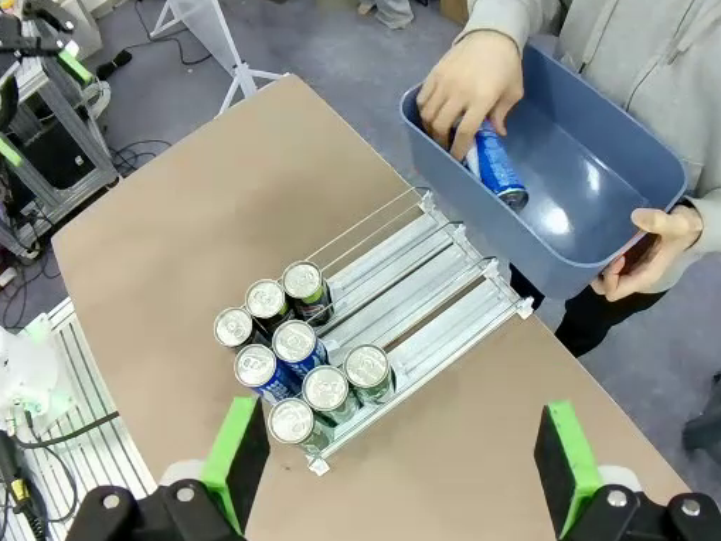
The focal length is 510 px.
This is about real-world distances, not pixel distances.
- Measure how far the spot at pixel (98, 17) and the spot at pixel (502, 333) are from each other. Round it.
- Approx. 324cm
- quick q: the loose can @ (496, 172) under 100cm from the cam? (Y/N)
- Y
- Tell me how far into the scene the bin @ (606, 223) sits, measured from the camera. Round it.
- Approx. 55cm
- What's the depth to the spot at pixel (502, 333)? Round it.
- Approx. 71cm
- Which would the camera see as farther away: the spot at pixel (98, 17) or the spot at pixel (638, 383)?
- The spot at pixel (98, 17)
